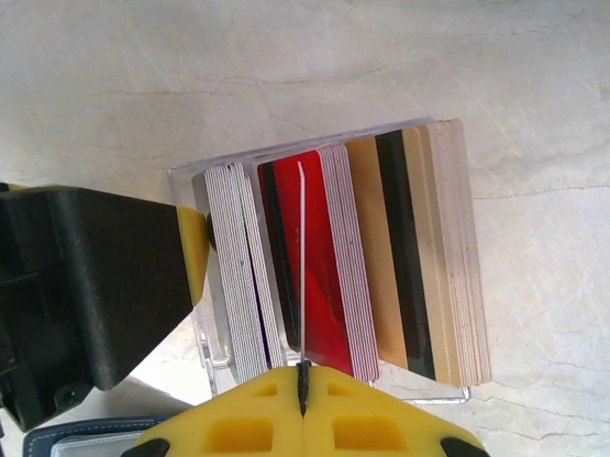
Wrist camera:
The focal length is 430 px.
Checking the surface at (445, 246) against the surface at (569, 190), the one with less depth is the surface at (445, 246).
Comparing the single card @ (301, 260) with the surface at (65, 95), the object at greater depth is the surface at (65, 95).
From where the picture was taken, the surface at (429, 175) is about 0.132 m away.
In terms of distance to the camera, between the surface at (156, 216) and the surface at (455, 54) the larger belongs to the surface at (455, 54).
